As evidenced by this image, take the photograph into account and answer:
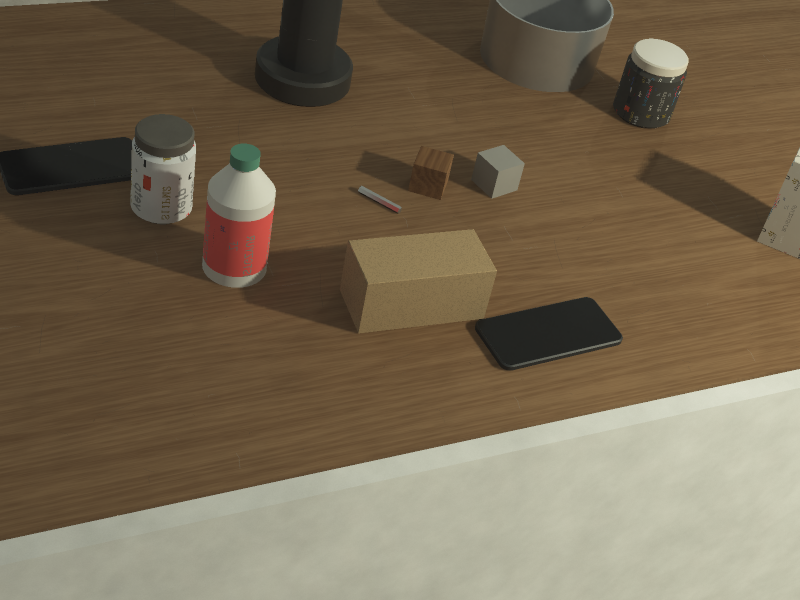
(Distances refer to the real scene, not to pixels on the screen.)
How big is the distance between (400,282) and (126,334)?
28.0 cm

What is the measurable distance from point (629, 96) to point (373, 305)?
1.895 feet

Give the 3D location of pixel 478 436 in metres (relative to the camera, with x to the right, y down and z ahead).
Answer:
(0.077, 0.134, 1.247)

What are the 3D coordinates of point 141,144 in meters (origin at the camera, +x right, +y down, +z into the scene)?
(-0.272, -0.164, 1.340)

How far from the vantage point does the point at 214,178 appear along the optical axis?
1.30 meters

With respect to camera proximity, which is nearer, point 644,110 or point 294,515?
point 294,515

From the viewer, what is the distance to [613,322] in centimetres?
140.6

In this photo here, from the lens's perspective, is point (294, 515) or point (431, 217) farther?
point (431, 217)

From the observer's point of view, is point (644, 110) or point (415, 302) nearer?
point (415, 302)

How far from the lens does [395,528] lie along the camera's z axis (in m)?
1.02

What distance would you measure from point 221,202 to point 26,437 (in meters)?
0.30

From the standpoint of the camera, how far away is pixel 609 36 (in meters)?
1.89

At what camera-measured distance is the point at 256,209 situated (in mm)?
1285

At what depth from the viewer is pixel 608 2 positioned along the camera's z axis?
69.28 inches

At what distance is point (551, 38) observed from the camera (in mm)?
1684

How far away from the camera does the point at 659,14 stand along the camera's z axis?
196.2cm

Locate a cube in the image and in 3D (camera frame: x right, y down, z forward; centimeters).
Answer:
(497, 171), at (11.6, -15.3, 151.4)

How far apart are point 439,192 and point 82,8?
57.6 cm
